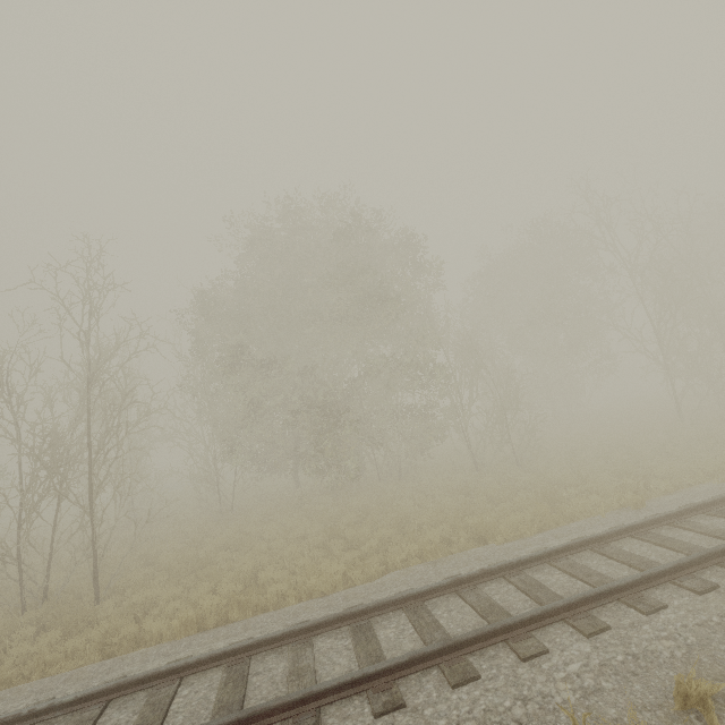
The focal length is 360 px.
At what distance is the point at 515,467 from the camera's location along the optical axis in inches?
661

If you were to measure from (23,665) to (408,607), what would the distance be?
8674mm

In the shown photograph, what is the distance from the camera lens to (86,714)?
5.09 meters

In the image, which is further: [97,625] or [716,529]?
[97,625]

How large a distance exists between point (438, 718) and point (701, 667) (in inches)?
125

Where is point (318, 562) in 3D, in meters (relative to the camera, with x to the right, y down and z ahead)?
(-1.24, 5.69, 10.32)

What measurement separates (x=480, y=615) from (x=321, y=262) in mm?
17242

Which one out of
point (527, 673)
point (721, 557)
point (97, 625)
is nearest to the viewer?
point (527, 673)

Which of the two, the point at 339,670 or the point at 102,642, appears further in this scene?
the point at 102,642

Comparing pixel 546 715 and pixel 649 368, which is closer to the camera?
pixel 546 715

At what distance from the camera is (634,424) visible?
75.4ft

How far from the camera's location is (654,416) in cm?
2395

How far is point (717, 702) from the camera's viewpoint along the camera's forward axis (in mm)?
3828

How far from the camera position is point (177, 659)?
599 cm

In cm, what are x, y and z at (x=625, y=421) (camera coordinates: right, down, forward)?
(1720, 388, 2367)

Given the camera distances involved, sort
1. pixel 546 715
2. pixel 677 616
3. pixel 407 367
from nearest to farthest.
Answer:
pixel 546 715 → pixel 677 616 → pixel 407 367

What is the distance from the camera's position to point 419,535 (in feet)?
33.2

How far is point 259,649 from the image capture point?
19.0 feet

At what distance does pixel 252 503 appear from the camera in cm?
2044

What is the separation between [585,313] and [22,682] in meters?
31.3

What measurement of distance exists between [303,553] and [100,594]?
590 centimetres
